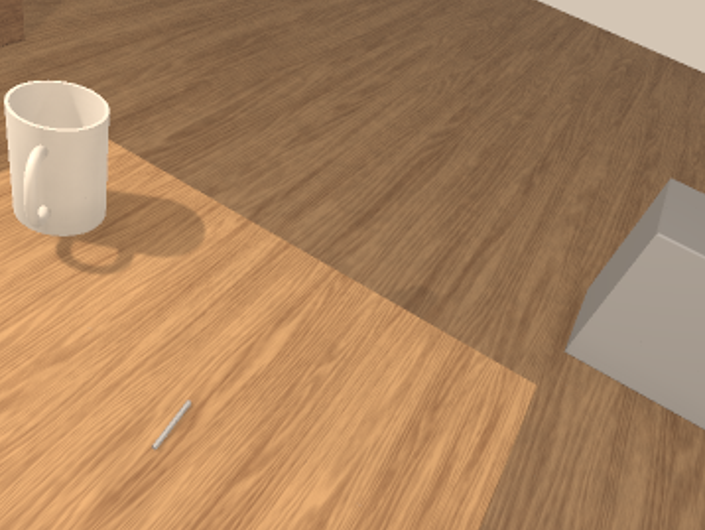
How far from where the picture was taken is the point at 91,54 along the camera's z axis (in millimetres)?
2223

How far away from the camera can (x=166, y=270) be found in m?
0.58

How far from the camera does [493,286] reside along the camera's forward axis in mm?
1867

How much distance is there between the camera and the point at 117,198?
0.64 metres

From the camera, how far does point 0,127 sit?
26.53 inches

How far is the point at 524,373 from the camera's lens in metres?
1.62

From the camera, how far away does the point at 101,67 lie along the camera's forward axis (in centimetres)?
217.1

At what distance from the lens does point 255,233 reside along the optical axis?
26.08 inches
